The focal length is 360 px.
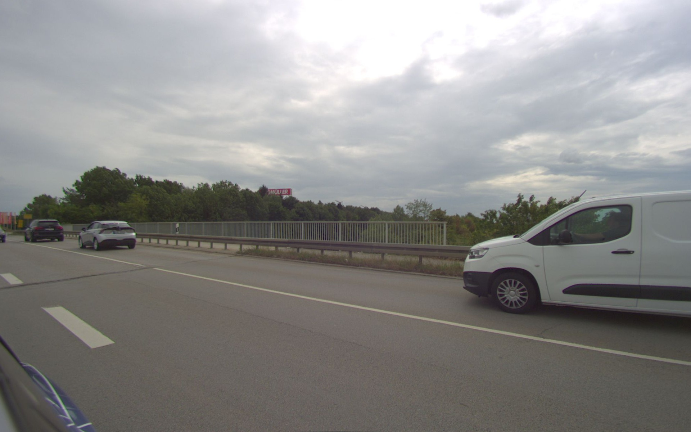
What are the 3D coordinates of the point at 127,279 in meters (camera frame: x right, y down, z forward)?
(-5.48, 1.62, 9.26)

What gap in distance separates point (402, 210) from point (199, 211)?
1742 inches

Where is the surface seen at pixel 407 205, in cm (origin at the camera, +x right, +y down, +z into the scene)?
(845, -109, 4519)

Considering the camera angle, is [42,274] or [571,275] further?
[42,274]

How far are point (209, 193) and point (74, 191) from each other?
95.6 feet

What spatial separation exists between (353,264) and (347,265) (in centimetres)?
21

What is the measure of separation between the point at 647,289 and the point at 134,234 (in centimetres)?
1991

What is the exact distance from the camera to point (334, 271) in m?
10.4

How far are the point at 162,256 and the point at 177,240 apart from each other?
6.62m

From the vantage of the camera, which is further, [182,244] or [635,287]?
[182,244]

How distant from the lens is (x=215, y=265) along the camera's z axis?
11.8 m

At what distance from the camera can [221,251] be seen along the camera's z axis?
52.8 feet

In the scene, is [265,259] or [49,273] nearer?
[49,273]

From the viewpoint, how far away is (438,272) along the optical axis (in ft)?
30.6

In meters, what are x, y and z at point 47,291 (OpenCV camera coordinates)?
(-6.32, 1.61, 7.76)

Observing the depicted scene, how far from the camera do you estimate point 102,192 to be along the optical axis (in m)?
69.0

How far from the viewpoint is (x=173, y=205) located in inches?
2574

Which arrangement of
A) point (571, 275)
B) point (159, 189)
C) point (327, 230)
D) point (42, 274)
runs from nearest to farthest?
point (571, 275), point (42, 274), point (327, 230), point (159, 189)

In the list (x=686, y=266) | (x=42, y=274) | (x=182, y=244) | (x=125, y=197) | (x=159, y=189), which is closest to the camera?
(x=686, y=266)

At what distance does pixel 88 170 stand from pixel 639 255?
85810mm

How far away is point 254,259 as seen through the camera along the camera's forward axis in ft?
43.4

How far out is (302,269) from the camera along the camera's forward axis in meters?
10.7

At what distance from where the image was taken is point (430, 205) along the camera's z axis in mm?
45157
